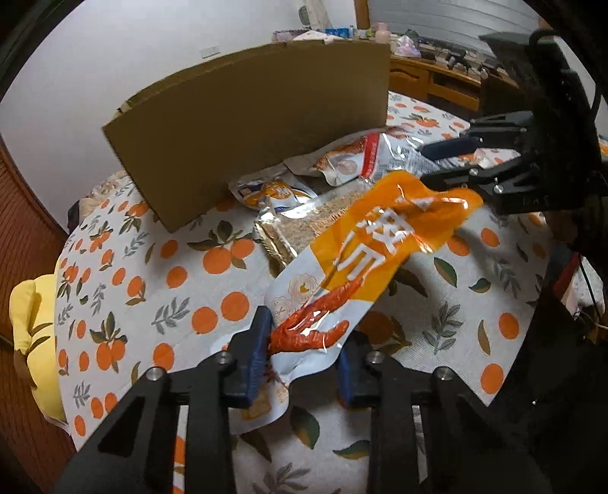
[request] Guess how far the point at column 272, row 88 is from the lens. Round it. Tell me briefly.
[reply] Somewhere near 16 cm.
[request] From the camera's viewpoint, is the orange-print table at column 160, row 289 closer in than the orange snack packet at column 376, row 258?
[reply] No.
[request] Are the camera and the point at column 236, row 74 less than 20 cm apart?
[reply] Yes.
[request] How far is the point at column 476, row 357 from where the picture was taken? Round it. Tell me briefly.
[reply] Roughly 11 cm from the viewpoint.
[request] Is the point at column 298, row 106 in excess of 8 cm from the lens?
[reply] Yes.
[request] Less than 10 cm between the lens and the point at column 402, row 125?
[reply] No.
[request] In three-dimensional space, how far apart are the orange-print table at column 160, row 289 and the orange snack packet at column 376, row 258? Round it. Tell me briefly.
[reply] About 17 cm apart.
[request] How far is the point at column 476, row 357 from the point at column 236, row 74? Round it. Answer in a sentence.
[reply] I'd say 26 cm.
